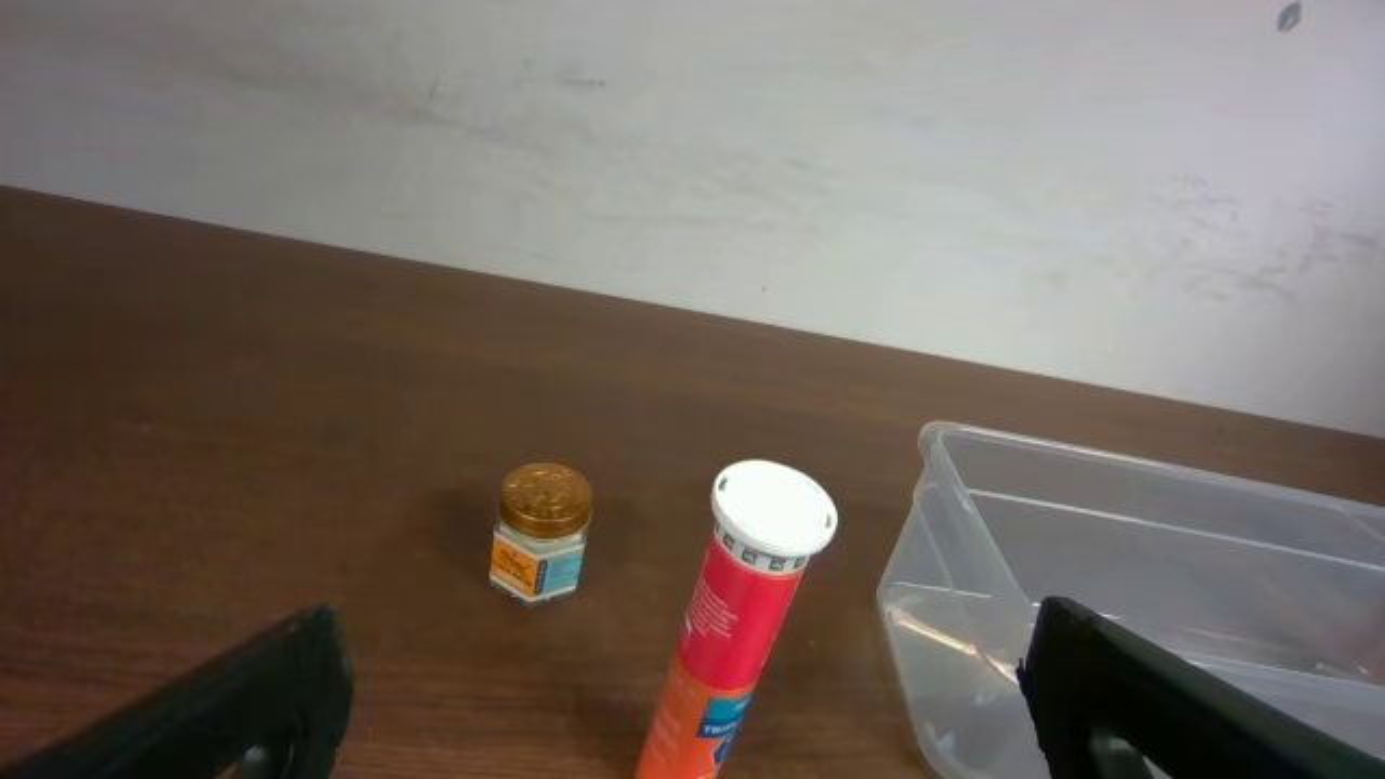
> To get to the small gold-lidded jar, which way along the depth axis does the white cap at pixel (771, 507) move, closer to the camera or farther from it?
farther
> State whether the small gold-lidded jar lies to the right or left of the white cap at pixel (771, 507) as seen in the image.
left
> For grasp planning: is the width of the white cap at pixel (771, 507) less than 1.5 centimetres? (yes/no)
no
